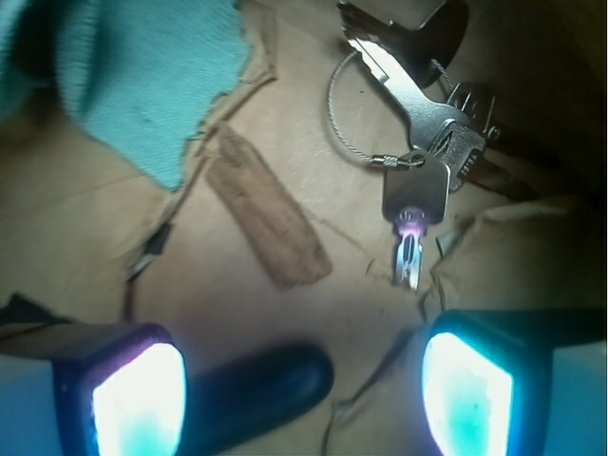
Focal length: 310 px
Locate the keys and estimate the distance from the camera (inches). (418, 161), 4.7 inches
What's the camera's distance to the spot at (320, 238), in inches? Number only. 4.7
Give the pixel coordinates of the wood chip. (268, 214)
